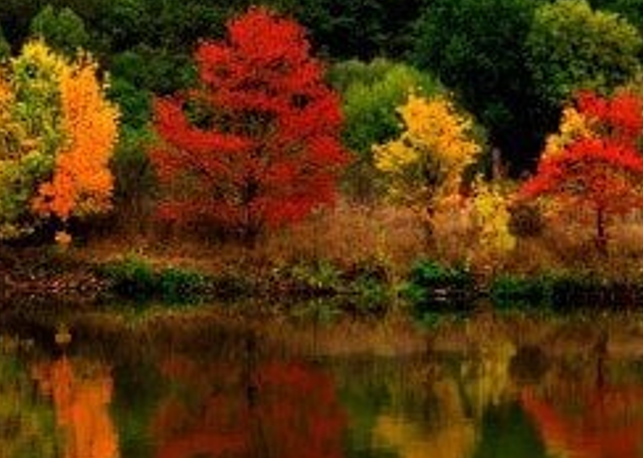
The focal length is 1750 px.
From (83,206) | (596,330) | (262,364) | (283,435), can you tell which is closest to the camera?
(283,435)

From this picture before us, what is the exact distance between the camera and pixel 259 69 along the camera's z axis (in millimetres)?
68489

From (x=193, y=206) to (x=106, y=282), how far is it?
16.3ft

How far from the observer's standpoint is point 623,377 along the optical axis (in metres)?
46.4

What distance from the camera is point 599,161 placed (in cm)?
6674

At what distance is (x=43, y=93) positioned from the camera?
68.5 m

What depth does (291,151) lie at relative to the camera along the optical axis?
68794 millimetres

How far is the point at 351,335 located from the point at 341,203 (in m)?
21.2

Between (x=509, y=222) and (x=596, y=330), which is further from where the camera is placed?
(x=509, y=222)

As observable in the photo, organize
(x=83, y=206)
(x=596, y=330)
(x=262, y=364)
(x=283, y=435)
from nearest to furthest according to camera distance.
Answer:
1. (x=283, y=435)
2. (x=262, y=364)
3. (x=596, y=330)
4. (x=83, y=206)

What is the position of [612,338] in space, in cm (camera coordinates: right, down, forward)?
(900, 339, 5549)

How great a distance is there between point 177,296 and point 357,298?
6.75m

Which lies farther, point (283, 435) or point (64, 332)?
point (64, 332)

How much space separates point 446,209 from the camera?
7184 centimetres

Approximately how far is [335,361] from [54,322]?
1328 centimetres

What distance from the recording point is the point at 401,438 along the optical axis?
3724cm

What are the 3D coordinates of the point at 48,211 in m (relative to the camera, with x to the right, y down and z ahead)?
(-10.58, -0.66, 67.40)

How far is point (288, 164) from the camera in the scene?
6861 centimetres

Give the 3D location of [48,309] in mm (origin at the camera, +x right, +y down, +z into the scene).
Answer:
(-9890, 2929, 63085)

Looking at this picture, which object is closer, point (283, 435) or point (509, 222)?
point (283, 435)

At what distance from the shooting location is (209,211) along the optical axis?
69.2 metres

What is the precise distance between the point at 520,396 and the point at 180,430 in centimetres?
999

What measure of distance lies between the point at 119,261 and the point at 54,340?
49.2 feet
